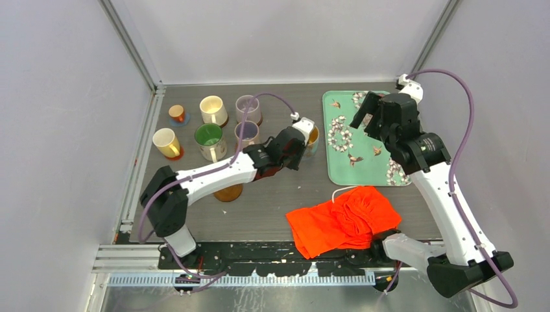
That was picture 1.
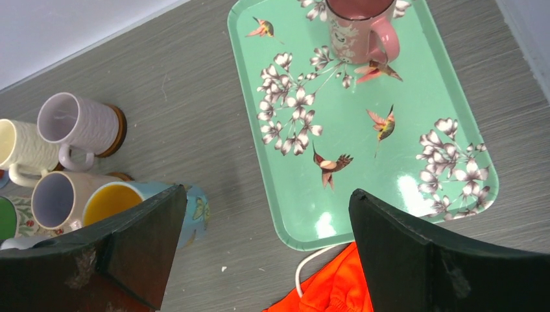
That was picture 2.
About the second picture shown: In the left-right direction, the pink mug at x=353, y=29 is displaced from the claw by 107 mm to the right.
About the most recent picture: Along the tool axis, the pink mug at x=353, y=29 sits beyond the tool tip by 267 mm.
